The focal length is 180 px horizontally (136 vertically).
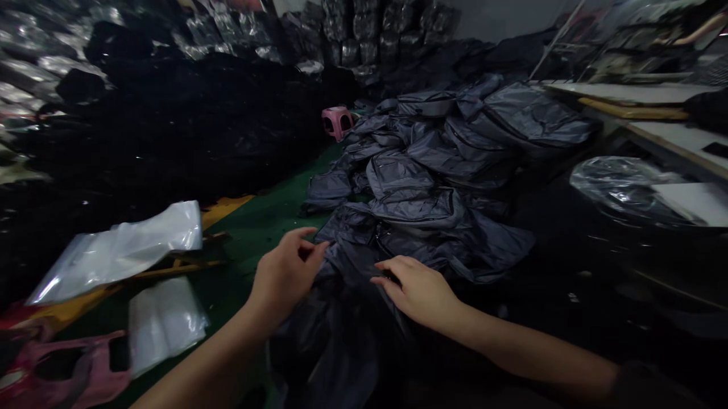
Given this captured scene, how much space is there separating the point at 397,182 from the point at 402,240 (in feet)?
1.493

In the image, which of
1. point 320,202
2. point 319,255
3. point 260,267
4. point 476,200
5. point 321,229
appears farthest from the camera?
point 320,202

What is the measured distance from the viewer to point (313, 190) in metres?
1.400

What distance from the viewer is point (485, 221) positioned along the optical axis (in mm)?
857

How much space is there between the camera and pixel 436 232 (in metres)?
0.873

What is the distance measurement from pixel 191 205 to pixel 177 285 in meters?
0.568

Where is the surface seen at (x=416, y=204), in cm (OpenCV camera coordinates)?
(26.1, -1.9, 98.6)

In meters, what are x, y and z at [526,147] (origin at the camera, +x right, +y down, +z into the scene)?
(0.685, -0.342, 0.779)

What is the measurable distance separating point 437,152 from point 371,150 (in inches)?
20.53

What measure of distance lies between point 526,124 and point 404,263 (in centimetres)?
100.9

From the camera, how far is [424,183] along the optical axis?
103.3 centimetres

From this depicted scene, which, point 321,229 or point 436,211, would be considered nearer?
point 436,211

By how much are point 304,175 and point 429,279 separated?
179.9 cm

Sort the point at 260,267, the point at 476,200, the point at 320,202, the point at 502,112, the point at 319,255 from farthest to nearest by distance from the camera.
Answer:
the point at 320,202
the point at 476,200
the point at 502,112
the point at 319,255
the point at 260,267

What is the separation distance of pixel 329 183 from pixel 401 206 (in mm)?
715

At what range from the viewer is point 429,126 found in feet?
3.650

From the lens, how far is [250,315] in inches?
7.31

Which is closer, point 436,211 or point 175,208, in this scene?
point 436,211

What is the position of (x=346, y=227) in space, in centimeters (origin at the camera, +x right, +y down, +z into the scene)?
(-14.4, 17.7, 113.6)

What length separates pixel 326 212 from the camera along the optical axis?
1.361 m

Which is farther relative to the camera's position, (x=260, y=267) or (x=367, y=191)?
(x=367, y=191)

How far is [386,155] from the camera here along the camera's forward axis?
3.954ft

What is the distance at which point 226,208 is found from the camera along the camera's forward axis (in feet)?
4.843
